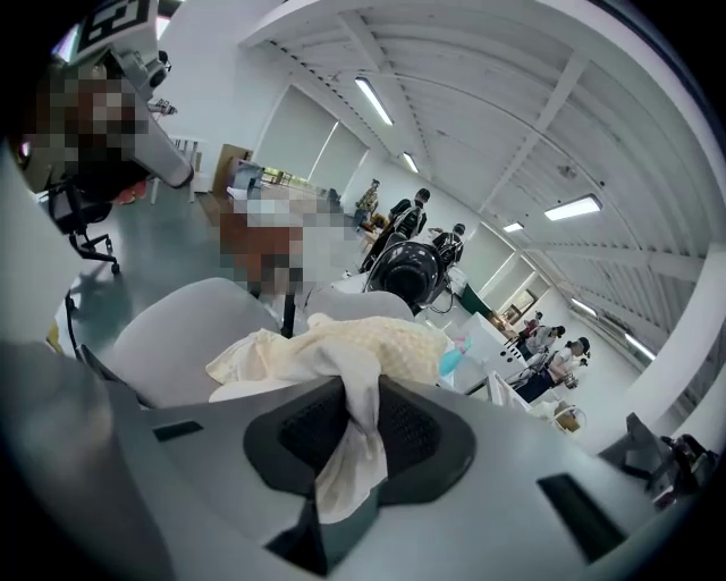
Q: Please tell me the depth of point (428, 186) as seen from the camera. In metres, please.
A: The camera sees point (428, 186) at a depth of 4.51m.
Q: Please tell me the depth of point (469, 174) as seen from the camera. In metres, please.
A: The camera sees point (469, 174) at a depth of 2.99m.
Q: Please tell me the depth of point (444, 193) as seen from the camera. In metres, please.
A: The camera sees point (444, 193) at a depth of 4.44m.
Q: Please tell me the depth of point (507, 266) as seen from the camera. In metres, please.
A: The camera sees point (507, 266) at a depth of 4.31m.
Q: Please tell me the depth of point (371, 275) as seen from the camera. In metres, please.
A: The camera sees point (371, 275) at a depth of 0.82m.
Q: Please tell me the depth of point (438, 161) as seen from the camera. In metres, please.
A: The camera sees point (438, 161) at a depth of 3.38m.
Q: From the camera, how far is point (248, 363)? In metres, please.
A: Point (248, 363) sits 0.34m from the camera.
